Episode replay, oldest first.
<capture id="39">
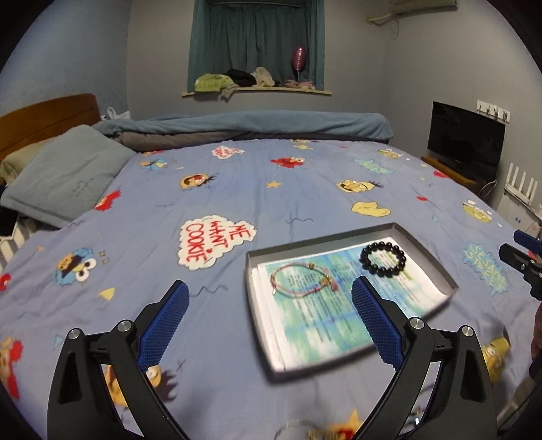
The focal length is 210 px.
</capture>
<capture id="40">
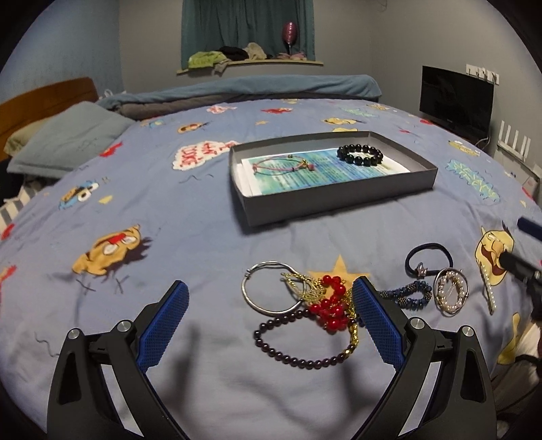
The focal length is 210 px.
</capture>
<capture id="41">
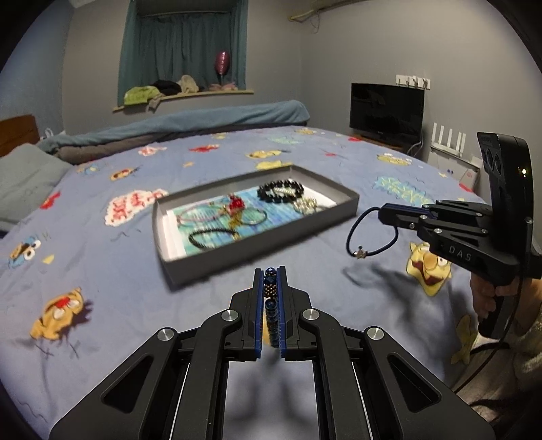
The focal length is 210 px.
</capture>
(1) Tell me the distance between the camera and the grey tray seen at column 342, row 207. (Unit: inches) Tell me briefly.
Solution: Maybe 11.5 in.
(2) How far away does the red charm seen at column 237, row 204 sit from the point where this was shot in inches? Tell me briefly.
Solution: Roughly 13.9 in.
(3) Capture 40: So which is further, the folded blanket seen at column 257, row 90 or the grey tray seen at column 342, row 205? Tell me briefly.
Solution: Farther: the folded blanket
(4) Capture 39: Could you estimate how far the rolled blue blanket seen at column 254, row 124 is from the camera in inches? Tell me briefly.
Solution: It's about 40.9 in away.
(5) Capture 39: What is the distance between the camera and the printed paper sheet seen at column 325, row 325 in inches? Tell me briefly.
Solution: About 9.3 in from the camera.
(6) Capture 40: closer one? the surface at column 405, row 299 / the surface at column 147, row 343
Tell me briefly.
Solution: That would be the surface at column 147, row 343.
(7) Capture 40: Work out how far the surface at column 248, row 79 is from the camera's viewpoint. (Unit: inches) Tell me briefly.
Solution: 39.6 in or so.
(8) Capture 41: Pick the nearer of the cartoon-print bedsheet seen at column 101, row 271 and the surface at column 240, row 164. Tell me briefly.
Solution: The cartoon-print bedsheet seen at column 101, row 271 is nearer.
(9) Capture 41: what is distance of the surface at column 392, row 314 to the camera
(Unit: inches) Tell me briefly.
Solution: Its depth is about 6.9 in.
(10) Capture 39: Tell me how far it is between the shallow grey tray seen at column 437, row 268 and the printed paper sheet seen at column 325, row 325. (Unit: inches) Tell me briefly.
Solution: It comes to 8.5 in.
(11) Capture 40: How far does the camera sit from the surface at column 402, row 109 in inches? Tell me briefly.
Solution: The surface at column 402, row 109 sits about 61.9 in away.
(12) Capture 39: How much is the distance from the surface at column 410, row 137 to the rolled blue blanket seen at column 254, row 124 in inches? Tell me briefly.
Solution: roughly 65.5 in
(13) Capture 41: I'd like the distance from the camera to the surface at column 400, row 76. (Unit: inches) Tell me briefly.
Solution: Somewhere near 45.8 in.
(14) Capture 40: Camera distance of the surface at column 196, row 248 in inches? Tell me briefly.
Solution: 7.8 in.
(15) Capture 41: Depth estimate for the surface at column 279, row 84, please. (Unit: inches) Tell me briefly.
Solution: Roughly 86.7 in from the viewpoint.
